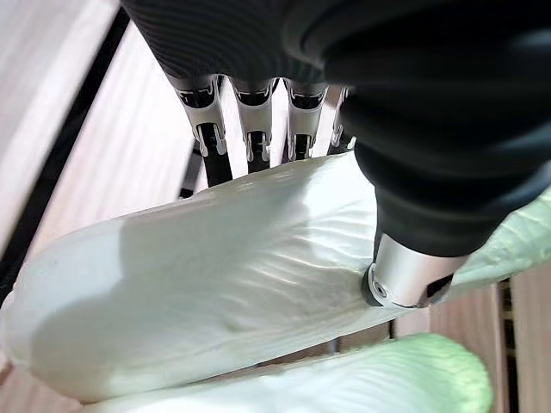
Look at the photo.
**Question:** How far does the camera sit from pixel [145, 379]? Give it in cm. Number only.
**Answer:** 11

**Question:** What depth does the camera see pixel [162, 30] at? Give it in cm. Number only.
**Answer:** 6

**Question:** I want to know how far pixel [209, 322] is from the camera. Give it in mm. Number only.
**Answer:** 108

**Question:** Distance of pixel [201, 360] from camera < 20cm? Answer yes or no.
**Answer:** Yes

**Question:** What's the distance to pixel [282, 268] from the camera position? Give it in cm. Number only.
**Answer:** 11

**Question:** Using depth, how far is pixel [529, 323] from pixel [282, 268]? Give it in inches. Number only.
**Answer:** 10

